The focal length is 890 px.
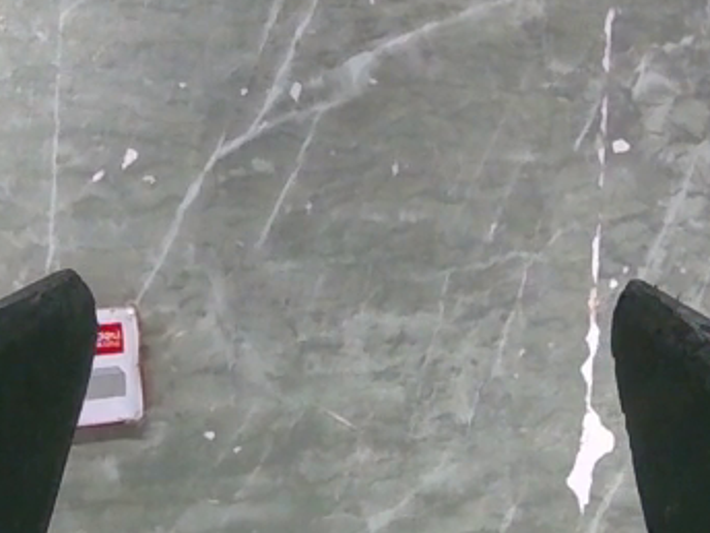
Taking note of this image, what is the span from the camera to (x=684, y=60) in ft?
1.29

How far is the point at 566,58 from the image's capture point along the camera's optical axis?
37.6 centimetres

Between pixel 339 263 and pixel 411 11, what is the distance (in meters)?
0.11

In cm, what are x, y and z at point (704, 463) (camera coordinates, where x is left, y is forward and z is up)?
(-4.2, 10.7, -2.3)

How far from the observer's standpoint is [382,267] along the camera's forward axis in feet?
1.12

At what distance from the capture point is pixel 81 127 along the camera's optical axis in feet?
1.03

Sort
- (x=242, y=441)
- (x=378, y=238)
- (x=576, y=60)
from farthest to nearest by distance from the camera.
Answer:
(x=576, y=60), (x=378, y=238), (x=242, y=441)

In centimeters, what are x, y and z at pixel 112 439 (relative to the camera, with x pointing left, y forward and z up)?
(8.1, 30.9, -5.7)

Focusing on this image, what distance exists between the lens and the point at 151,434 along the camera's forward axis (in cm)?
31.2

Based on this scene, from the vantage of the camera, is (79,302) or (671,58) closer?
(79,302)

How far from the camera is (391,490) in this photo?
335 mm

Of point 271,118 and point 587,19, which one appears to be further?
point 587,19

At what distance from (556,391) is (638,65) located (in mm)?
149

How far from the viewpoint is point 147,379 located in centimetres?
31.4

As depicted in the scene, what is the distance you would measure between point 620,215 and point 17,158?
0.785 ft

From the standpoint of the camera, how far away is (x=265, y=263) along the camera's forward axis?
32.9 centimetres

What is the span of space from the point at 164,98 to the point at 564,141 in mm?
165

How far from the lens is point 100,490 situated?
0.31 m

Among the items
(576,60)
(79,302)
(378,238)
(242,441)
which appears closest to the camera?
(79,302)

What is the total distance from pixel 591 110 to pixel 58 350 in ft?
0.96

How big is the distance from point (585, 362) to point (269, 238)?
0.453 ft

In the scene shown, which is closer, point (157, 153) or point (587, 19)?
point (157, 153)

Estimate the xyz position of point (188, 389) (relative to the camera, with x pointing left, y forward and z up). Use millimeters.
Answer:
(57, 317, -42)
